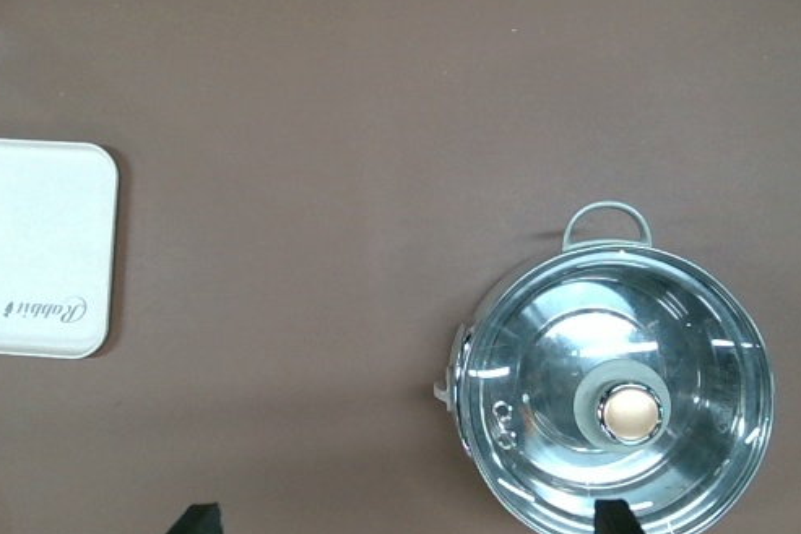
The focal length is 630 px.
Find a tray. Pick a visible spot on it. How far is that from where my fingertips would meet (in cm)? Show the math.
Where the fingertips would meet: at (409, 512), depth: about 16.4 cm
Tray: at (17, 249), depth: about 64.4 cm
Forward = object depth - fingertip depth = 64.4 - 16.4 = 48.0 cm
Right of the fingertips: about -43.8 cm
Down from the fingertips: about -9.5 cm
Total distance = sqrt(forward^2 + right^2 + down^2) = sqrt(48.0^2 + (-43.8)^2 + (-9.5)^2) = 65.7 cm
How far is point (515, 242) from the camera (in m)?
0.630
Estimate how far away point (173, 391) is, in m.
0.642
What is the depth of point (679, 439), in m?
0.542
